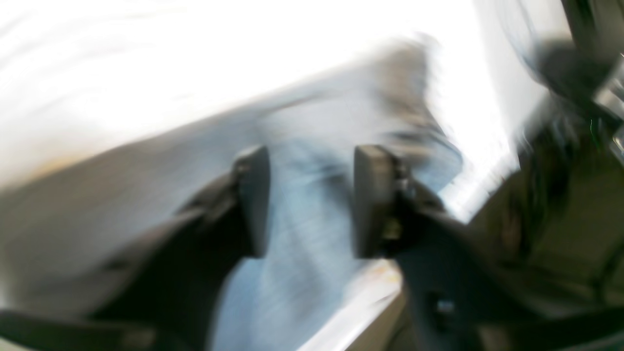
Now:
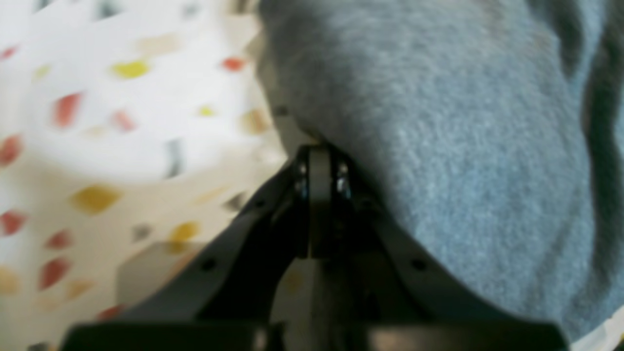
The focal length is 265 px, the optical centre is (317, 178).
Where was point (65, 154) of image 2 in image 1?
out of view
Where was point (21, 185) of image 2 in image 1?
out of view
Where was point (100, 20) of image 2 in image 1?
out of view
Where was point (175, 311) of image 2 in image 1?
on the gripper
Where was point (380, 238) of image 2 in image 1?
on the gripper
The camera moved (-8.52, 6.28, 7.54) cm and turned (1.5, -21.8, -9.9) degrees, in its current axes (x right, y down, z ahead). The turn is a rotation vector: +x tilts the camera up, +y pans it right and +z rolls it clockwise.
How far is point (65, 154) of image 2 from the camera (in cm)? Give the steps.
Same point in image 1: out of view, so can't triangulate
Depth by eye ~ 8.8 cm
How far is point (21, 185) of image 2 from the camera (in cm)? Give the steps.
Same point in image 1: out of view, so can't triangulate
Depth by eye ~ 8.6 cm
